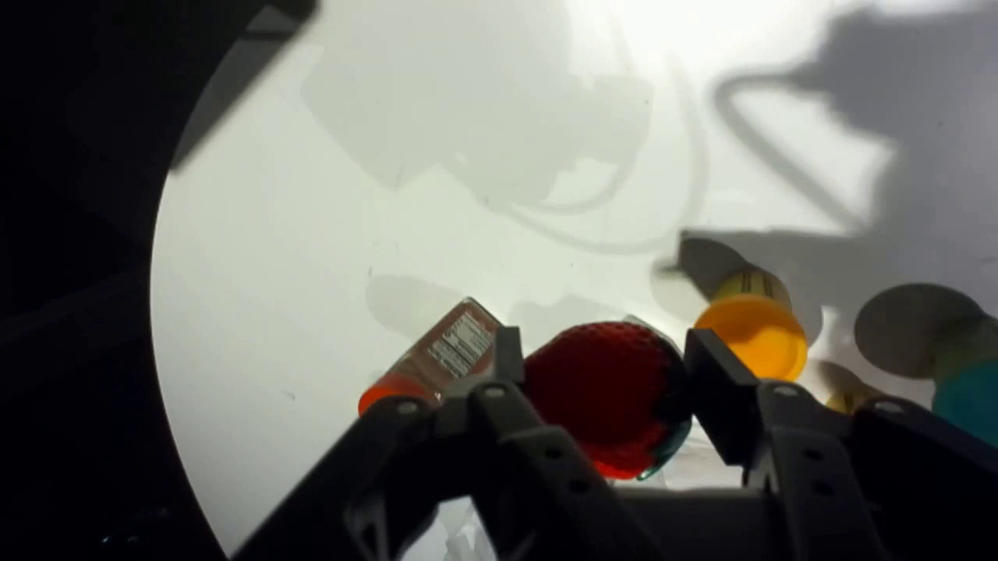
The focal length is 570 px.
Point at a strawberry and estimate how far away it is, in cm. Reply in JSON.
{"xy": [596, 389], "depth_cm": 15.2}
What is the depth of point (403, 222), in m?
0.388
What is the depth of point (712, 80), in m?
0.277
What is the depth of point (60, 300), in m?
1.261
